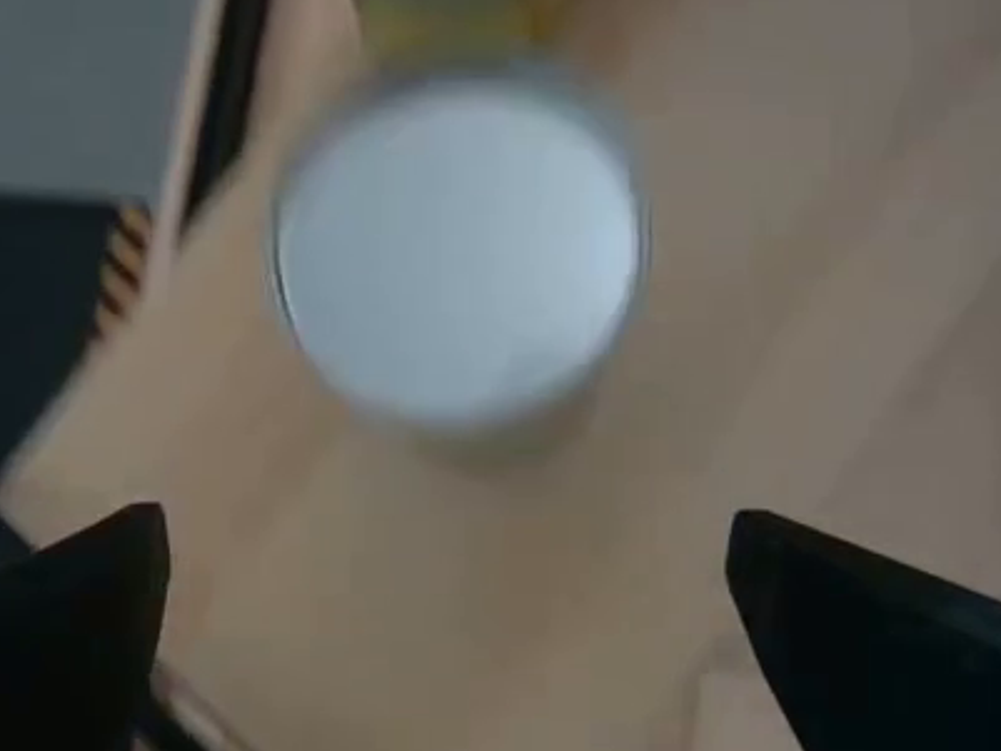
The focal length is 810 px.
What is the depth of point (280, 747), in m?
0.227
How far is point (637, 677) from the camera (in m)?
0.213
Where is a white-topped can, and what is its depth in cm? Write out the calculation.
Location: (460, 250)
Endpoints: (273, 255), (640, 255)
Apparent span = 640 - 273 = 367 px
Actual span: about 6.4 cm
Distance = focal length * actual span / apparent span = 810 * 6.4 / 367 = 14.1 cm
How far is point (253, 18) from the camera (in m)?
0.419
